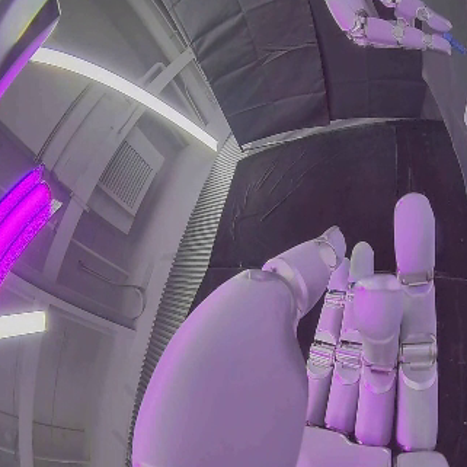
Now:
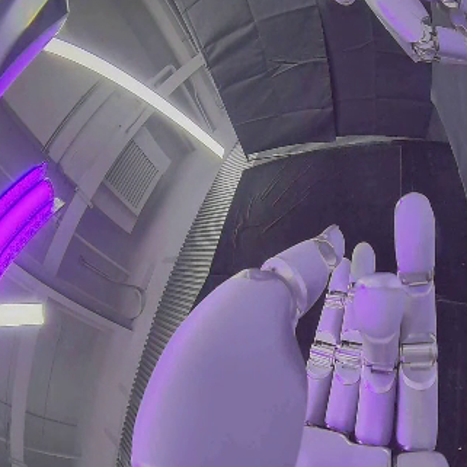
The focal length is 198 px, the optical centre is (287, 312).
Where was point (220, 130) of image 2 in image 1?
[212, 123]
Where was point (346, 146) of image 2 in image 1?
[341, 129]
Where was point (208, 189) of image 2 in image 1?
[203, 183]
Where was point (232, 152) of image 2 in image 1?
[225, 144]
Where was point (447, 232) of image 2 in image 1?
[444, 209]
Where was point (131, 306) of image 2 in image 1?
[132, 306]
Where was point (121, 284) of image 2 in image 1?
[121, 285]
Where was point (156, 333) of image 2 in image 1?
[159, 331]
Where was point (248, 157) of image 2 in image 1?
[242, 148]
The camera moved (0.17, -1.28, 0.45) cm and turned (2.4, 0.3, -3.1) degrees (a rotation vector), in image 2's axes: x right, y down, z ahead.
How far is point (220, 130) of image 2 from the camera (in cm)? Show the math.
Same point in image 1: (212, 123)
Lens distortion: too large to triangulate
Estimated depth ≈ 205.3 cm
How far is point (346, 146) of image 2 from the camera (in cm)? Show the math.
Same point in image 1: (341, 129)
Lens distortion: too large to triangulate
Estimated depth ≈ 102.8 cm
